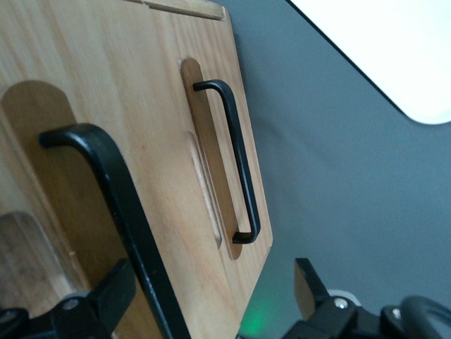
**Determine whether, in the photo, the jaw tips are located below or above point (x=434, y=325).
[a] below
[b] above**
b

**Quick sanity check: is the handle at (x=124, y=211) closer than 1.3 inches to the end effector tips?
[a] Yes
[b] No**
b

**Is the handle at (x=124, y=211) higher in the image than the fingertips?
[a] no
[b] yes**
b

